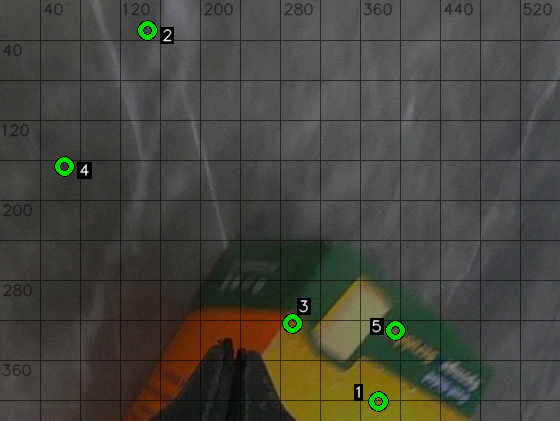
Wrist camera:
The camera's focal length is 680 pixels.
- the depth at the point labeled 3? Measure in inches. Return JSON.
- {"value_in": 6.8}
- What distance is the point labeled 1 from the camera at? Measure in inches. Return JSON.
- {"value_in": 7.3}
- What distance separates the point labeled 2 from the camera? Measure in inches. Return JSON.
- {"value_in": 8.5}
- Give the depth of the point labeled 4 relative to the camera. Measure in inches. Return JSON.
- {"value_in": 7.9}
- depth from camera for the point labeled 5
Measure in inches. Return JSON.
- {"value_in": 7.5}
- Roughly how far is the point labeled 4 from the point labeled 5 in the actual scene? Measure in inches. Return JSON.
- {"value_in": 4.3}
